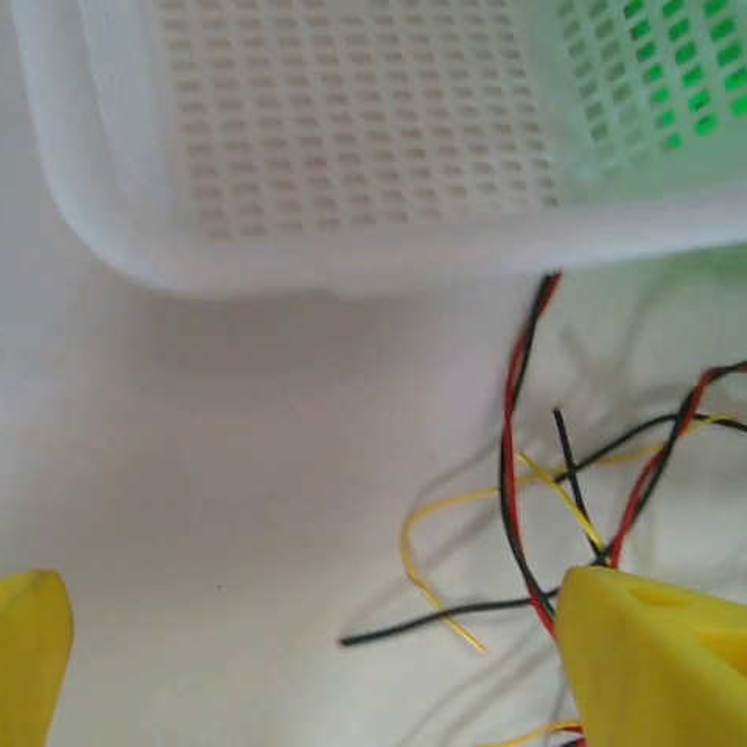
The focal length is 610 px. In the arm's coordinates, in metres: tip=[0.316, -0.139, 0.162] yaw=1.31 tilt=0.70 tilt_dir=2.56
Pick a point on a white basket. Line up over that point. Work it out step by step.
White basket: pixel (237, 147)
Spot straight below the gripper: (213, 543)
Error right in the picture: about 0.005 m
Error up in the picture: about 0.160 m
Picture right, in the arm's axes = (cos(yaw), sin(yaw)) = (cos(1.31), sin(1.31)) = (0.258, 0.966)
Picture up, in the arm's axes = (-sin(yaw), cos(yaw)) = (-0.966, 0.258)
Move = error right * picture right + error up * picture up = 0.005 * (0.258, 0.966) + 0.160 * (-0.966, 0.258) = (-0.153, 0.046) m
Target = tip + move = (0.316, -0.139) + (-0.153, 0.046) = (0.163, -0.093) m
Length of the move = sqrt((-0.153)^2 + 0.046^2) = 0.160 m
Lined up already (within 0.02 m)? 0.160 >= 0.02, so no
